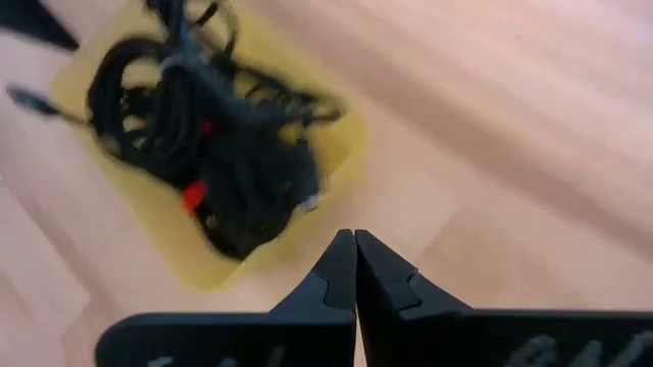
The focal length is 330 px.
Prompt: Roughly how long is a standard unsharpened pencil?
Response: It is about 19 centimetres long.

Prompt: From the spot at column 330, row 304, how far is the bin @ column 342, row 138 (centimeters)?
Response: Approximately 19.0 cm.

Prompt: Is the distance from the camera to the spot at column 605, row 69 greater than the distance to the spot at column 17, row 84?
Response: No.

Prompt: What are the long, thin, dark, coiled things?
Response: They look like black cables.

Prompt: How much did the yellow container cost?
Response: I can't tell its price from the photo.

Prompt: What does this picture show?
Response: A blurry view from above shows a yellow container full of dark cables on a light wooden surface, with black gripper jaws at the bottom edge.

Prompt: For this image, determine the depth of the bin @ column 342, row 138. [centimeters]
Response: Approximately 24.1 cm.

